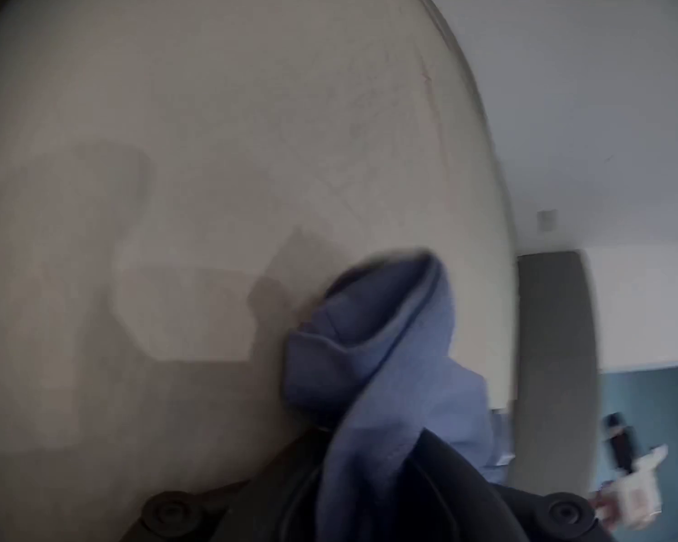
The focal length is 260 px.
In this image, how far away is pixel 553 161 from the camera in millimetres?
955

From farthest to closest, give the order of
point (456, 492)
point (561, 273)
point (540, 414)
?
point (561, 273)
point (540, 414)
point (456, 492)

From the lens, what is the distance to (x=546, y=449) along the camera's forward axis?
707mm

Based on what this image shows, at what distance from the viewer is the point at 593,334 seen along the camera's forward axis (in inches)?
33.79

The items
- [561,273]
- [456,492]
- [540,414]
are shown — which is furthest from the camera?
[561,273]

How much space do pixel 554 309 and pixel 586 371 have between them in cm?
41.5

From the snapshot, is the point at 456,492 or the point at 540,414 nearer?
the point at 456,492

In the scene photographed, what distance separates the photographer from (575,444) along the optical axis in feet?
2.039

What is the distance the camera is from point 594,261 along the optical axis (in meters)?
1.065

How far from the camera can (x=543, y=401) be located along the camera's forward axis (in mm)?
865

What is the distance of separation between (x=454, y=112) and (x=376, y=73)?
244 millimetres

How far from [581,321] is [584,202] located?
2.277ft

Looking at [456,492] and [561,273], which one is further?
[561,273]

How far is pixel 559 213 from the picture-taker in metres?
1.149

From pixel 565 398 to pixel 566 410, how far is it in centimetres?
6.3

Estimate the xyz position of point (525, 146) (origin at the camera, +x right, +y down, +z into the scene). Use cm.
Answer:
(90.9, -67.0, 98.7)

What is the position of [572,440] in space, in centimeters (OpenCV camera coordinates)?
(103.2, 73.9, 64.4)

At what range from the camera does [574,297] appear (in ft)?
3.454

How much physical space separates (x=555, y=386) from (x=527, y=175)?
1126 mm

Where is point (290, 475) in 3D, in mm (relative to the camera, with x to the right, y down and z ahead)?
(-16, 58, 58)

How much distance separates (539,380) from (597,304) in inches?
22.37

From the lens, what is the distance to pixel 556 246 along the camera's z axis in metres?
1.314
